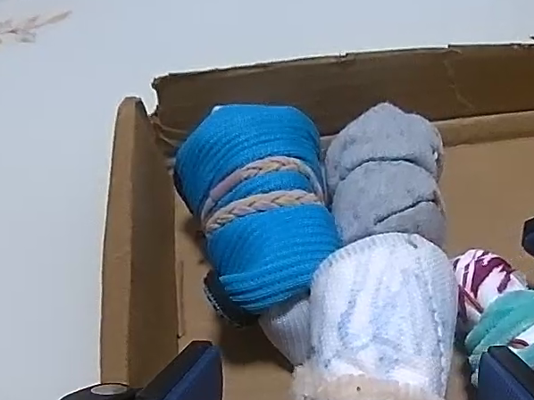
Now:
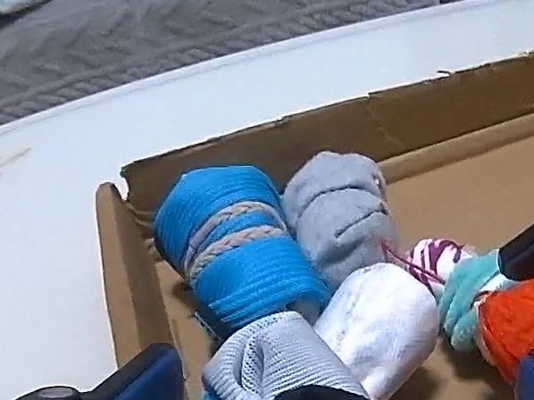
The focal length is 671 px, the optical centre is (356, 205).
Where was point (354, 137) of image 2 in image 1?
[421, 89]
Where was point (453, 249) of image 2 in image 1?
[502, 272]
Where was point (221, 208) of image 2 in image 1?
[250, 160]
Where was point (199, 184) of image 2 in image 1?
[232, 124]
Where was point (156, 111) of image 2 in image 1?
out of view
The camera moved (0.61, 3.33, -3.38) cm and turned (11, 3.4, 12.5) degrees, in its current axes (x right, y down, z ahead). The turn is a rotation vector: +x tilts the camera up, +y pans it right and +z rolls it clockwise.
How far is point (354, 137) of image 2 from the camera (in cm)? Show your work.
Match in image 1: (421, 89)
Lens distortion: small
Without the rotation = (421, 89) rotated by (-11, -3.4, -12.5) degrees = (368, 211)
Shift in y = 211 - 137 = 74 px
Pixels from centre = 211 - 205 = 6 px
Depth = (focal length × move down - pixels from centre × move ahead) / shift = (671 × 3.33 - 6 × (-3.38)) / 74 = (2234.43 - (-20.28)) / 74 = 2254.71 / 74 = 30.5 cm
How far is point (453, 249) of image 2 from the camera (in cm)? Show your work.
Match in image 1: (502, 272)
Lens distortion: small
Without the rotation = (502, 272) rotated by (-11, -3.4, -12.5) degrees = (491, 373)
Shift in y = 373 - 249 = 124 px
Pixels from centre = 373 - 205 = 168 px
Depth = (focal length × move down - pixels from centre × move ahead) / shift = (671 × 3.33 - 168 × (-3.38)) / 124 = (2234.43 - (-567.84)) / 124 = 2802.27 / 124 = 22.6 cm
